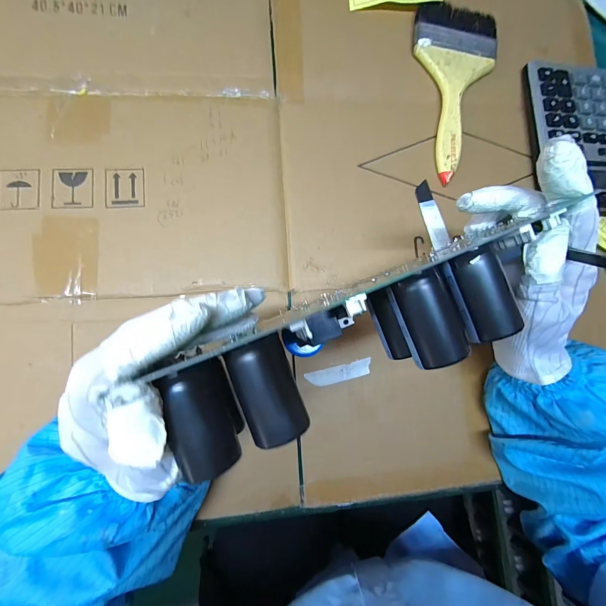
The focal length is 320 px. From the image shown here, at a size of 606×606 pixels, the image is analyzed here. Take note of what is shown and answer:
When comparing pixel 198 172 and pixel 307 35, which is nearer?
pixel 198 172

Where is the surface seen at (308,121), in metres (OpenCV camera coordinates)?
(0.006, -0.195, 0.344)

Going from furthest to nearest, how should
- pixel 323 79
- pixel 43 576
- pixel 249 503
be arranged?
pixel 323 79 → pixel 249 503 → pixel 43 576

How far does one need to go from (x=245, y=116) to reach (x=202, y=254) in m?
0.15

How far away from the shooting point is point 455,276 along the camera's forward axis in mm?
176

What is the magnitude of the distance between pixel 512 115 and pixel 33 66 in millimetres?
513

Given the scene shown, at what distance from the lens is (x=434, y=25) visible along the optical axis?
0.36m

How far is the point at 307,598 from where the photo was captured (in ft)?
0.84

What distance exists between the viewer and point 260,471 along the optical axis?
0.29 m

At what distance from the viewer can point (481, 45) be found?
0.37 meters

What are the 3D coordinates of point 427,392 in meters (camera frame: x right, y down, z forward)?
(0.123, 0.088, 0.316)

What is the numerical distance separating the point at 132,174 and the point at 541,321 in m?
0.36

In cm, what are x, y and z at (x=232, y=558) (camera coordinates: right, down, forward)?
(-8.3, 30.4, 38.1)

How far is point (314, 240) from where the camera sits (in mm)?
325

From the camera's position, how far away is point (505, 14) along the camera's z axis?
0.38 m

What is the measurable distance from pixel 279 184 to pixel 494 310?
0.24 metres

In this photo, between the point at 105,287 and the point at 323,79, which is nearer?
the point at 105,287

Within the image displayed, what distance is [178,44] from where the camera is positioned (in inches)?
13.13

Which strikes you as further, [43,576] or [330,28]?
[330,28]

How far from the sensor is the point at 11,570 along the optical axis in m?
0.21

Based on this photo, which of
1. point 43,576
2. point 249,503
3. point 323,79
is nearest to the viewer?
point 43,576

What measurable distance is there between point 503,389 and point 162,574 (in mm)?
315

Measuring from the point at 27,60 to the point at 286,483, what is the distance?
480 mm
